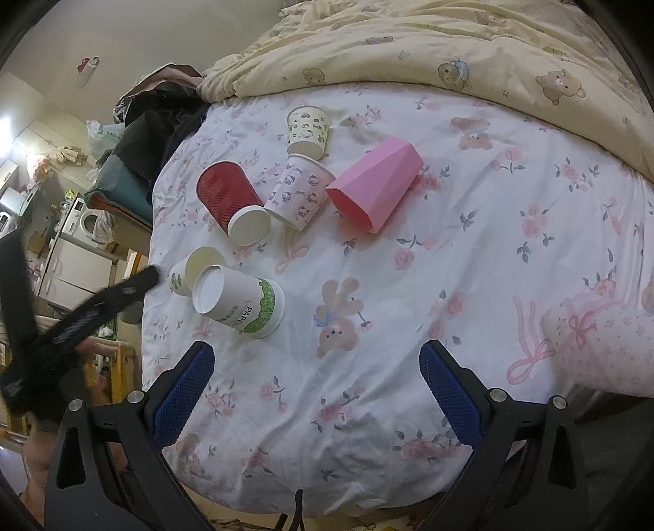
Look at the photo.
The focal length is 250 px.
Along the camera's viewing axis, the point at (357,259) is 10 in out.
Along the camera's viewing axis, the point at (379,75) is 12 in out.
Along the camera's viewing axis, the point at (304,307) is 10 in out.
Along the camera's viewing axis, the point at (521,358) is 5 in out.
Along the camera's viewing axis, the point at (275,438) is 8 in out.
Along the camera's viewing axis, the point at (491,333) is 6 in out.
